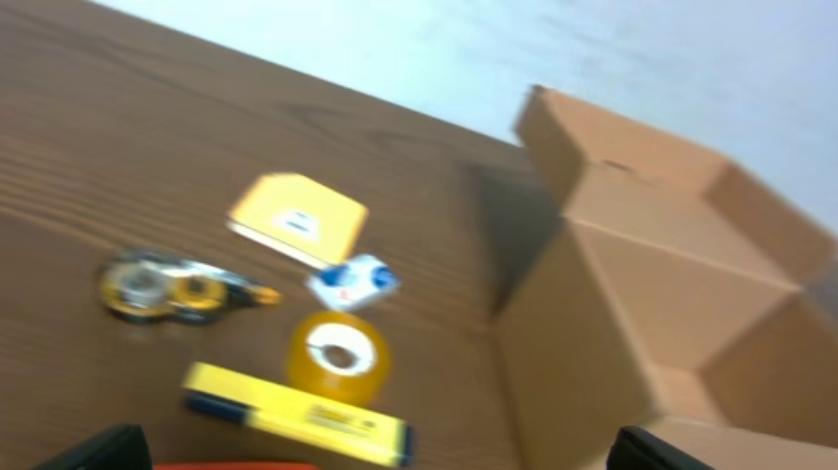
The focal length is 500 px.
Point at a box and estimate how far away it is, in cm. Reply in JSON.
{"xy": [665, 336], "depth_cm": 37.3}
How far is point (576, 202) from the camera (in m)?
0.312
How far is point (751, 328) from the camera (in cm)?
36.5
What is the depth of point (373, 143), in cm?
50.7
